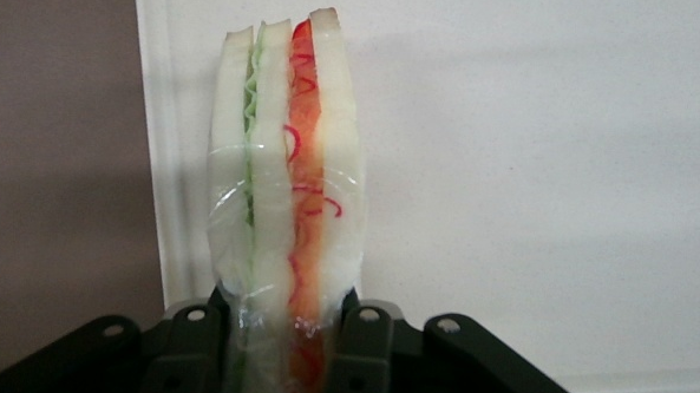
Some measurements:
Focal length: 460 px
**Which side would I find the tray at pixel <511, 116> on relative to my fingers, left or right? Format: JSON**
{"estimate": "right"}

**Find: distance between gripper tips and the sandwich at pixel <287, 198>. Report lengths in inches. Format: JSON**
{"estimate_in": 2.0}

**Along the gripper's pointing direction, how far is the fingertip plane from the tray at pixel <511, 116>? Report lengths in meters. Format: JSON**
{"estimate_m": 0.072}

